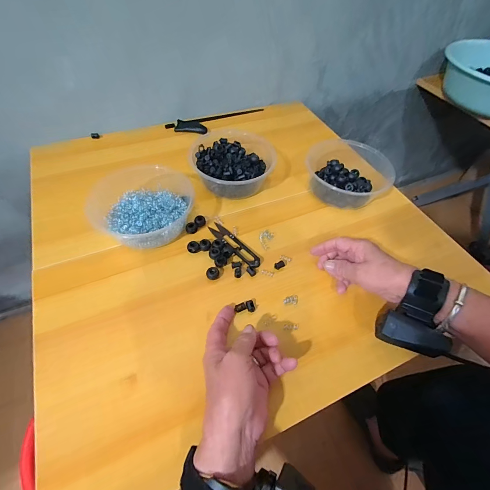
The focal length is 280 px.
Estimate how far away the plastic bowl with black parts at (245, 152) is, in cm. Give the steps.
Edge pixels: (190, 161), (276, 161)
Real size ≈ 15.0 cm
Size in the image = 276 - 190 = 86 px
Distance from the camera = focal length * real size / size in the image = 280 * 15.0 / 86 = 48.8 cm
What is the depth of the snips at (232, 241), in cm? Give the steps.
Edge pixels: (213, 222), (260, 262)
Real size ≈ 9.1 cm
Size in the image = sqrt((260 - 213)^2 + (262 - 222)^2) = 62 px
Distance from the camera = focal length * real size / size in the image = 280 * 9.1 / 62 = 41.1 cm
